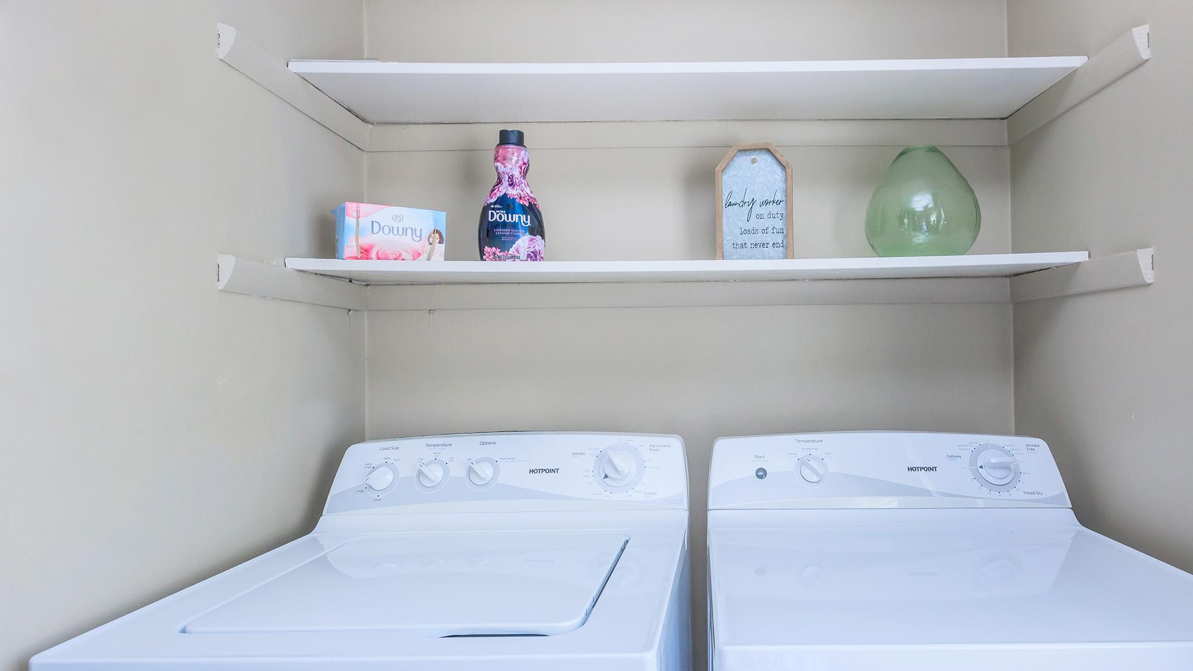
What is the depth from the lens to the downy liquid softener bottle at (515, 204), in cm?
136.5
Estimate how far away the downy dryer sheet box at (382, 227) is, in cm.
130.1
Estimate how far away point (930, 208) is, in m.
1.424
